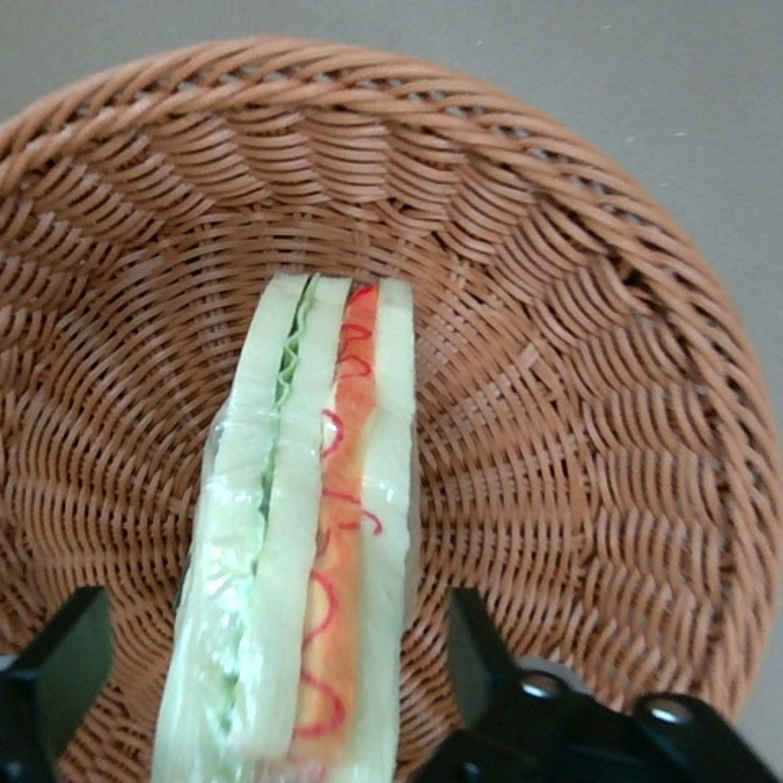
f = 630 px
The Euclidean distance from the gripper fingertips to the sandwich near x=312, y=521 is 3 cm.
